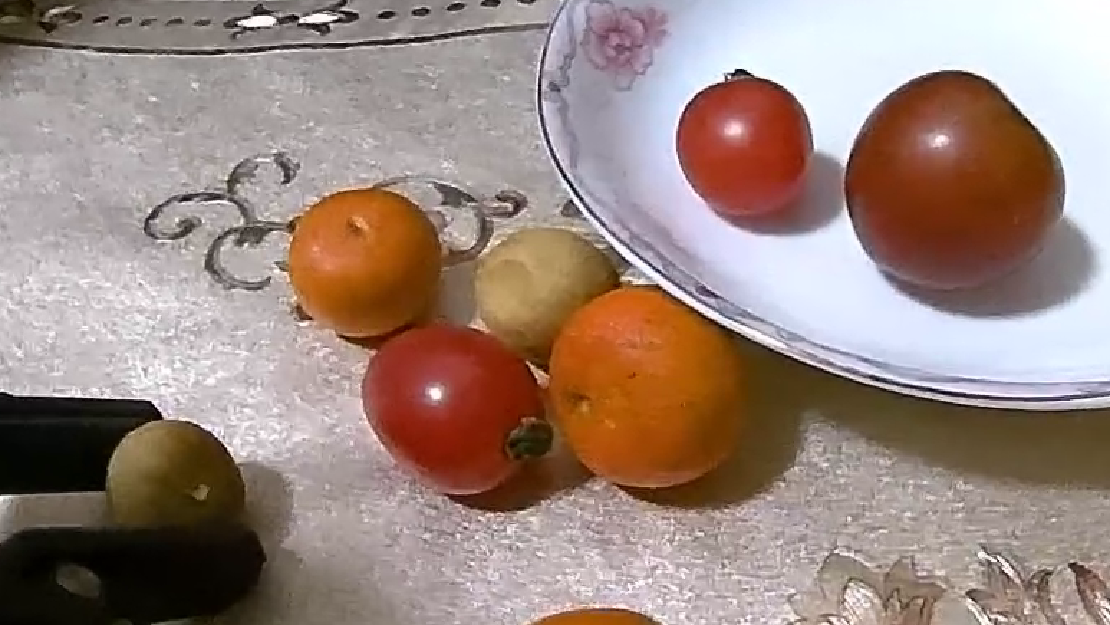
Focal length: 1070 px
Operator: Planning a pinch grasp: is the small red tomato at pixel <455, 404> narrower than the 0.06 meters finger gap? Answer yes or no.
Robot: yes
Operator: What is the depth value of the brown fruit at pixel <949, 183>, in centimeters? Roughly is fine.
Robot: 18 centimeters
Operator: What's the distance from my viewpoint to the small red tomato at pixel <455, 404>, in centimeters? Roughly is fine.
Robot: 18 centimeters
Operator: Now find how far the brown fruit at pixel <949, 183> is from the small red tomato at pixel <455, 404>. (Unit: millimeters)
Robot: 95 millimeters
